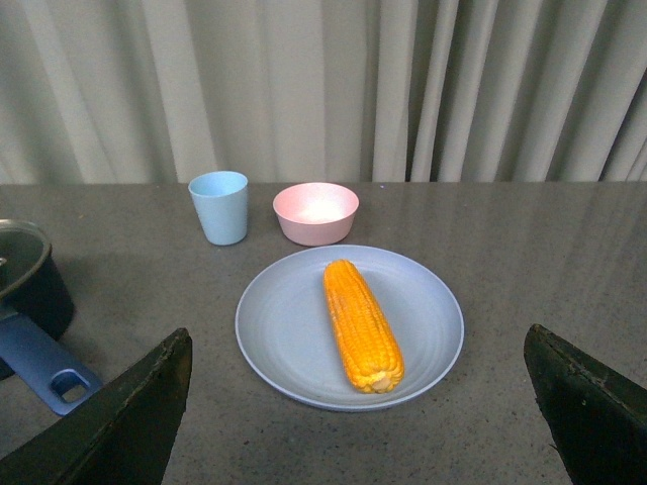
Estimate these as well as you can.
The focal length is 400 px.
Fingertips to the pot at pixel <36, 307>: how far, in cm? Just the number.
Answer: 38.2
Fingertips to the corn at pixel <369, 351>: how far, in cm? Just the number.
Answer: 24.2
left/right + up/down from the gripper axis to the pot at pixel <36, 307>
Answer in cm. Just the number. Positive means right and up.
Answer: (-27.3, -16.2)
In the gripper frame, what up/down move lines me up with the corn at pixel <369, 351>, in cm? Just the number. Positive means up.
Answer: -17.1
